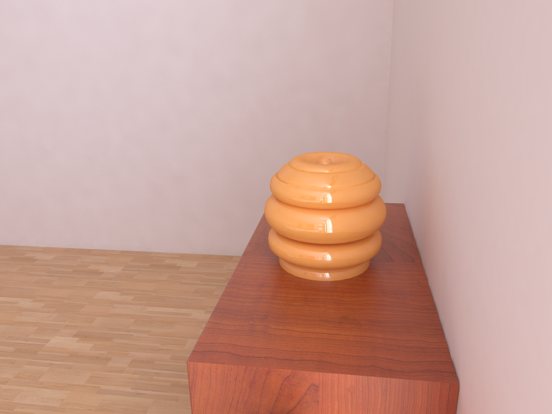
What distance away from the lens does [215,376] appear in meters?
0.75

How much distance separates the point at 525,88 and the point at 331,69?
181cm

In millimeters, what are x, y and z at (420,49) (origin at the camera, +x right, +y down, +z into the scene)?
(363, -396, 1204)

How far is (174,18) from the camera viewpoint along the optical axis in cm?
223

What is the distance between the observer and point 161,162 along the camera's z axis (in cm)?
248

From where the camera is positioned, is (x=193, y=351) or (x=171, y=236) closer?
(x=193, y=351)

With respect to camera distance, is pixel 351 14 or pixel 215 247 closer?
pixel 351 14

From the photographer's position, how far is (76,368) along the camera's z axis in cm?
171

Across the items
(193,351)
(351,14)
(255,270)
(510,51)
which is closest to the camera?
(510,51)

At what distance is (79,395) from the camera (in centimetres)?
158

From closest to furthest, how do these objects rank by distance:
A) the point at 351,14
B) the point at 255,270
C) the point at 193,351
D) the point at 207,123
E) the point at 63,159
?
the point at 193,351, the point at 255,270, the point at 351,14, the point at 207,123, the point at 63,159

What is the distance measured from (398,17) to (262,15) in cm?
65

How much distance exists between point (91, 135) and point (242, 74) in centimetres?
87

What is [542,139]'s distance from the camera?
42cm

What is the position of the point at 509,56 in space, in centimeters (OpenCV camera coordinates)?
(25, -16, 51)

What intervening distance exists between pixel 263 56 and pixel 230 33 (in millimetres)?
183

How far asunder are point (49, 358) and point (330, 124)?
60.8 inches

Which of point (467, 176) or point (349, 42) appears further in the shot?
point (349, 42)

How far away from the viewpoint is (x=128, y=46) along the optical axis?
2.31 meters

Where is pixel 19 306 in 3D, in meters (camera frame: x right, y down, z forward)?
(-1.14, 0.44, 2.13)

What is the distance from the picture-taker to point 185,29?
2242 mm

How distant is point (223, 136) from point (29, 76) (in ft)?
3.42

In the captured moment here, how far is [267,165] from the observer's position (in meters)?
2.40
